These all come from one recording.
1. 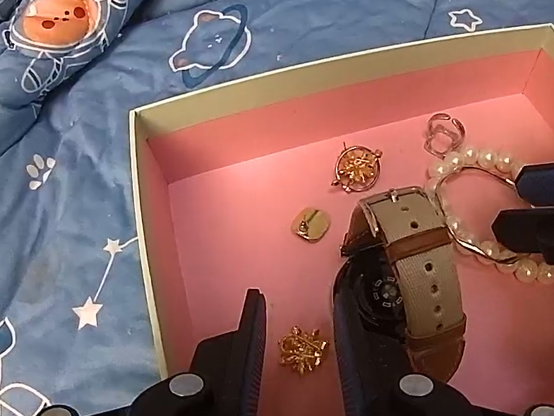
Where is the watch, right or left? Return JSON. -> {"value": "right"}
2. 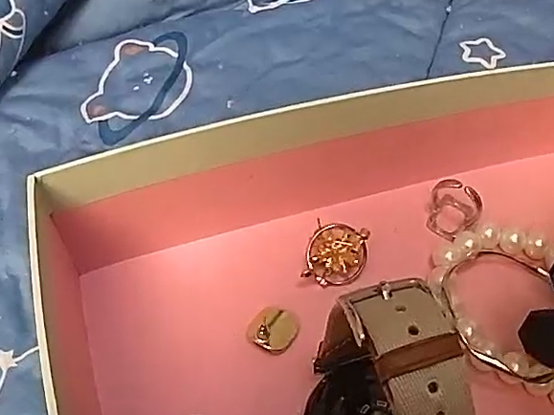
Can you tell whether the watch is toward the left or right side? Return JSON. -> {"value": "right"}
